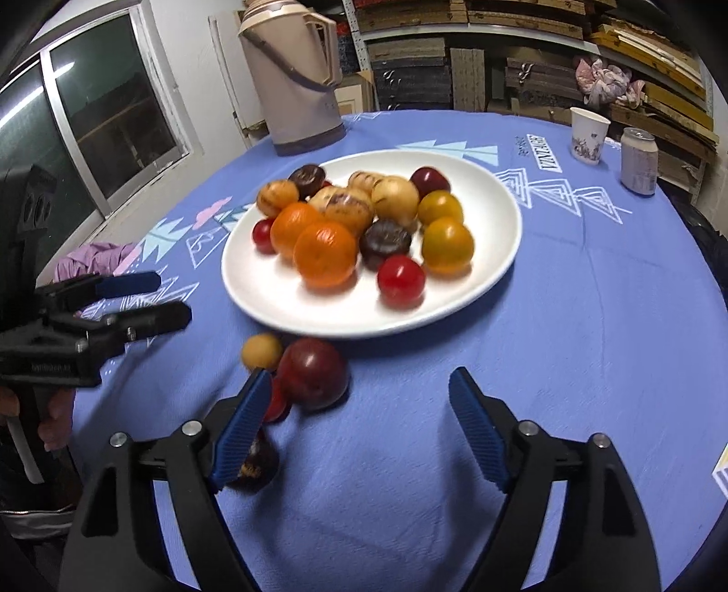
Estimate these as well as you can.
the dark purple fruit at (385,239)/the red fruit at (312,370) farther from lens:
the dark purple fruit
object width the red fruit at (312,370):
39mm
